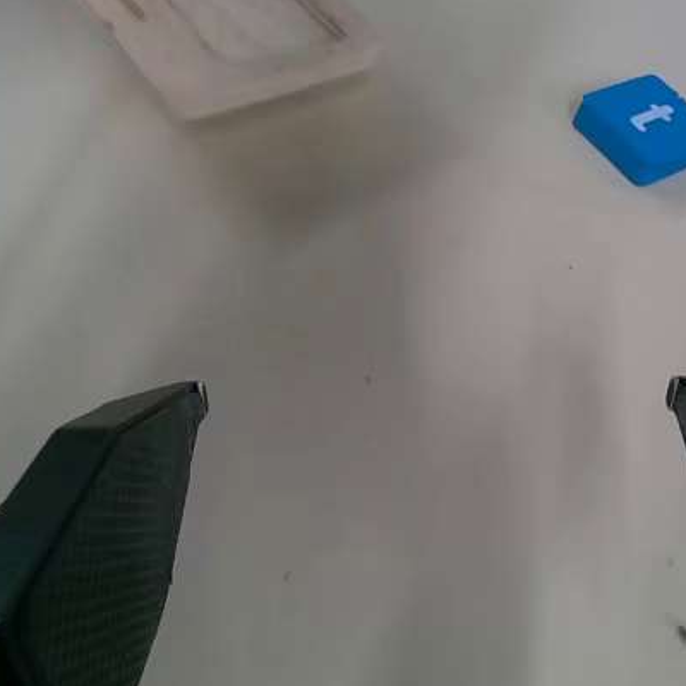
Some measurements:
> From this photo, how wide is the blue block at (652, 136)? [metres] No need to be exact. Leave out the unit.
0.03
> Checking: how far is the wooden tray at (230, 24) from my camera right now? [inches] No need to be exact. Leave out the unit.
8
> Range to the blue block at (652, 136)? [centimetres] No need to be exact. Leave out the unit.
20
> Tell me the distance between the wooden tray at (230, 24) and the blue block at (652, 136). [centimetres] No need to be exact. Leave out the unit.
14
